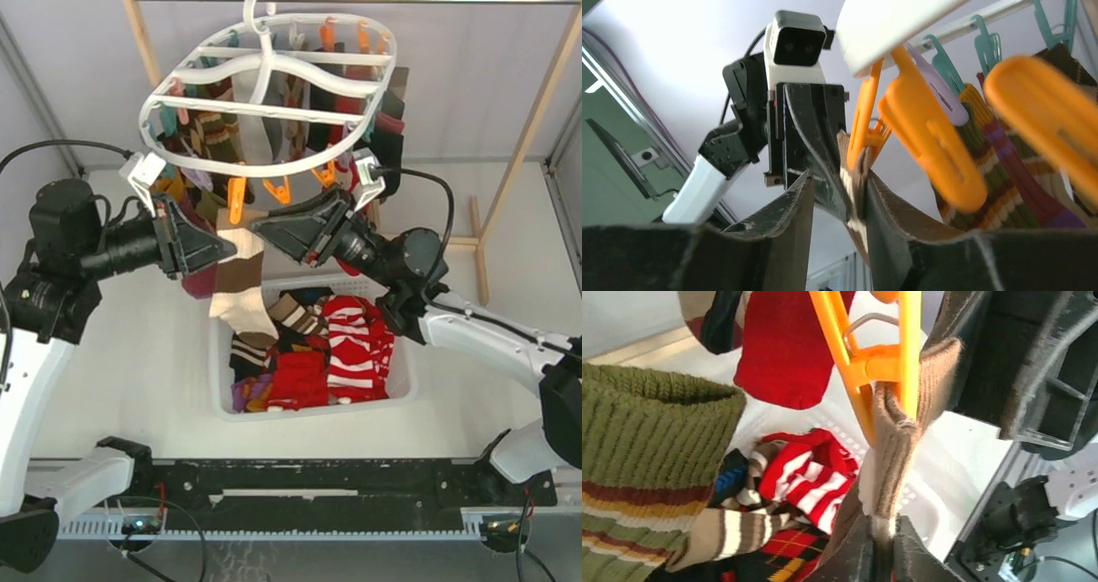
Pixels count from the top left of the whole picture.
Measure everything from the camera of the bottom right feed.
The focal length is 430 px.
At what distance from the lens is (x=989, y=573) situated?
63.2cm

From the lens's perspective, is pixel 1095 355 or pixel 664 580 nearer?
pixel 1095 355

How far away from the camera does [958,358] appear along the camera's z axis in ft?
0.589

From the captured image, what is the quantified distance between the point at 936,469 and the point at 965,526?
103 millimetres

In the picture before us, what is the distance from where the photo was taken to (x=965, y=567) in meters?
0.619

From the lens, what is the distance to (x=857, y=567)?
9.5cm

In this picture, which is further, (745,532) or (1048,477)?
(1048,477)

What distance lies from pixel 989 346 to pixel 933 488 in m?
0.493

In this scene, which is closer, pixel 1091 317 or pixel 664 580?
pixel 1091 317

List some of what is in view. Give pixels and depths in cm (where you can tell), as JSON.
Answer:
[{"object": "orange clip", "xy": [884, 365], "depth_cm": 11.9}, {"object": "olive striped sock", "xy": [590, 456]}, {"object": "red sock", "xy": [787, 330]}]

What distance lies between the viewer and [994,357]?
0.200 metres

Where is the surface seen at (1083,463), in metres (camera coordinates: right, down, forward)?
(0.314, 0.034, 0.526)

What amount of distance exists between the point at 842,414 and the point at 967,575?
307 mm

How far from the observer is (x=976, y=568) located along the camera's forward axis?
2.053ft

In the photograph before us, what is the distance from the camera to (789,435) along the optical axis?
512 mm

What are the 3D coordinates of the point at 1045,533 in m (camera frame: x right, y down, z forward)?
(0.287, 0.135, 0.570)

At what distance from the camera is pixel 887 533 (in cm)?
12.0

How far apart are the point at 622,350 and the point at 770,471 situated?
254mm
